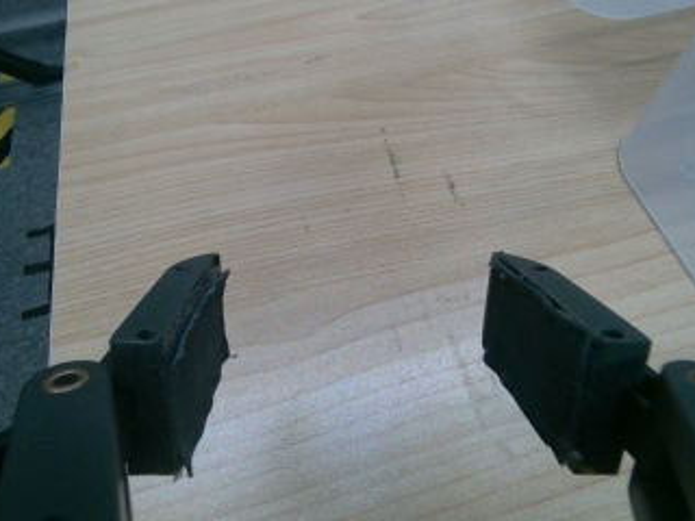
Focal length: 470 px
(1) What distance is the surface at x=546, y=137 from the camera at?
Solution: around 0.215 metres
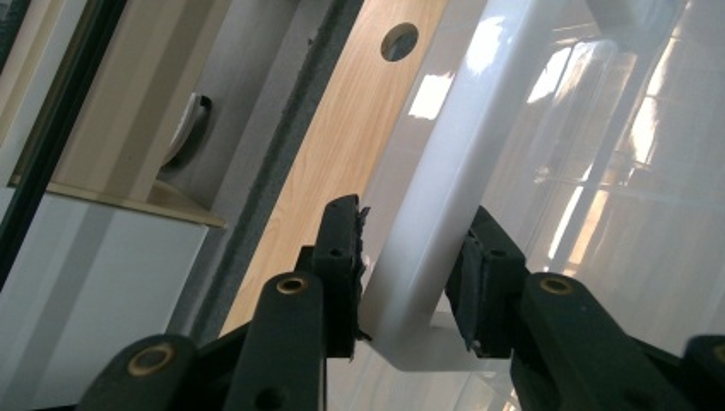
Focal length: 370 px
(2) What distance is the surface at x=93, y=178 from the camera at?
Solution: around 1.134 metres
